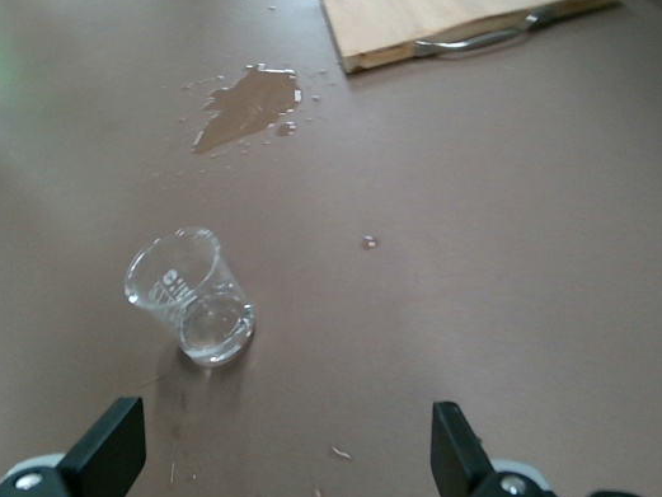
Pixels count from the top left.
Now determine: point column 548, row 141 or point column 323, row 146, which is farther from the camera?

point column 323, row 146

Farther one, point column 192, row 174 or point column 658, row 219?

point column 192, row 174

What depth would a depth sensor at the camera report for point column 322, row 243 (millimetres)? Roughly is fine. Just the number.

305

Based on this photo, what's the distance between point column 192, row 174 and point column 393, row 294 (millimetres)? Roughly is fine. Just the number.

200

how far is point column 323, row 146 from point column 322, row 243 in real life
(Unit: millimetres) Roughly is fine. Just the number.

96

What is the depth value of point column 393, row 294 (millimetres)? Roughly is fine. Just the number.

270

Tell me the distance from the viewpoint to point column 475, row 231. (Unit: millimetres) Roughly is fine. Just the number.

284

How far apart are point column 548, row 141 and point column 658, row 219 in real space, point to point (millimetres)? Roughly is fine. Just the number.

85

